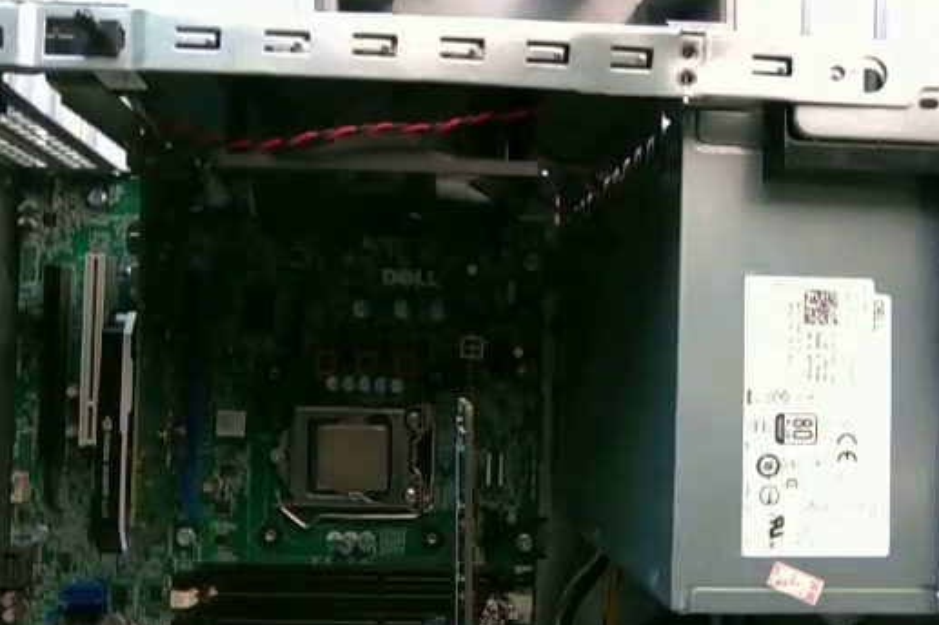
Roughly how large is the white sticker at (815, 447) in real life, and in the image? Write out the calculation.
Actual size ≈ 7.8 cm
Endpoints: (814, 556), (819, 278)
Size in pixels = √((819 − 814)² + (556 − 278)²) = 278 px
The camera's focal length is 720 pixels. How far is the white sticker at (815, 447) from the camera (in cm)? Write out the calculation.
Depth = focal length × actual size ÷ size in pixels = 720 × 7.8 ÷ 278 = 20.2 cm
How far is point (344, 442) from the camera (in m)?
0.331
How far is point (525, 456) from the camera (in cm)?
34.0
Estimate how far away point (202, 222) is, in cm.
33.5
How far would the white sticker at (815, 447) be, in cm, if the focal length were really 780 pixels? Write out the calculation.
Depth = focal length × actual size ÷ size in pixels = 780 × 7.8 ÷ 278 = 21.9 cm
